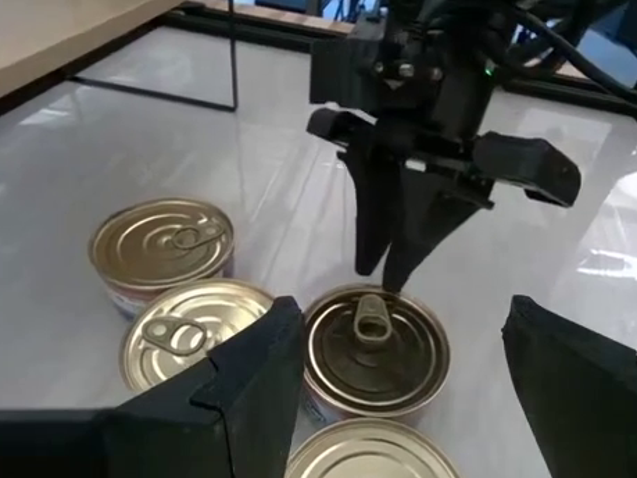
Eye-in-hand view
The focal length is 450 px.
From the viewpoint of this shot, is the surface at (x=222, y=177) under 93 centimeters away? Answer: yes
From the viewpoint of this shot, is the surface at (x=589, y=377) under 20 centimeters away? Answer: yes
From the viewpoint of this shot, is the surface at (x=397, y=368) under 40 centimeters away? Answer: yes
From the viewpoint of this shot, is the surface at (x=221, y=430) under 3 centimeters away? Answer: no
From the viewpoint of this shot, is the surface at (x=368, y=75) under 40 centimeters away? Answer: yes
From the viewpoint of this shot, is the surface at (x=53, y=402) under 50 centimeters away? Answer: yes
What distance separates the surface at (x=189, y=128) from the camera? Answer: 49.1 centimeters
